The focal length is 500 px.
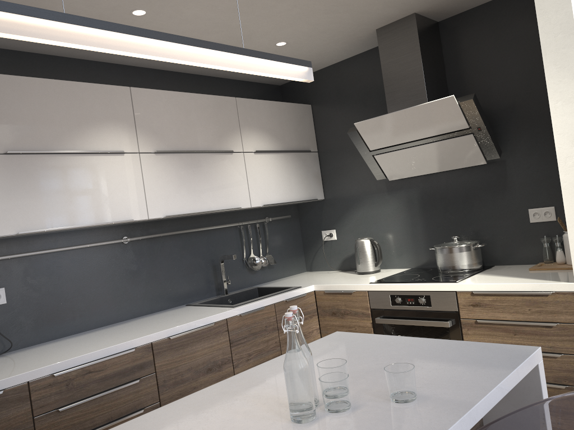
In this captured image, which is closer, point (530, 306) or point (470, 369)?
point (470, 369)

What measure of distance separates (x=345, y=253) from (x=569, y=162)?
199 cm

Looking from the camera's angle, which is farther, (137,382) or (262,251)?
(262,251)

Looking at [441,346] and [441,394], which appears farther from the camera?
[441,346]

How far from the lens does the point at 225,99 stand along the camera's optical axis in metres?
3.47

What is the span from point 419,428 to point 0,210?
215 centimetres

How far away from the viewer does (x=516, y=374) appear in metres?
1.37

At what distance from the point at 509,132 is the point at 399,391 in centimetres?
233

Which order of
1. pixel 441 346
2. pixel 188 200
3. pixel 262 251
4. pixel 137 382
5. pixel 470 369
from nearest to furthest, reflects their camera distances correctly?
1. pixel 470 369
2. pixel 441 346
3. pixel 137 382
4. pixel 188 200
5. pixel 262 251

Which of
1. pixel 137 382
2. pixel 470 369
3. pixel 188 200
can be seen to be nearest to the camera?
pixel 470 369

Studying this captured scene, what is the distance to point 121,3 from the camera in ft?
7.97

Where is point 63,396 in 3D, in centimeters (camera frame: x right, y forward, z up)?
(-100, 223, -82)

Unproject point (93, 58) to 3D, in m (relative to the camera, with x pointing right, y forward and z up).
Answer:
(-1.21, 3.10, 0.98)

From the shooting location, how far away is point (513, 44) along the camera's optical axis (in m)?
3.01

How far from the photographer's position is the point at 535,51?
293 cm

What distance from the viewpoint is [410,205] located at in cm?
359

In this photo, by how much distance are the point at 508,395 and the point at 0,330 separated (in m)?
2.43

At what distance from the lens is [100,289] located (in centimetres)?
302

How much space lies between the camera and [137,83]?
3.34m

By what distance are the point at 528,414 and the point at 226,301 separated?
2369mm

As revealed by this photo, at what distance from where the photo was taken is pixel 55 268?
284 cm

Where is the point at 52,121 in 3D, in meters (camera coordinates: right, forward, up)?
(-1.23, 2.60, 0.49)

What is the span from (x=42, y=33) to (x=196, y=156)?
7.56 feet
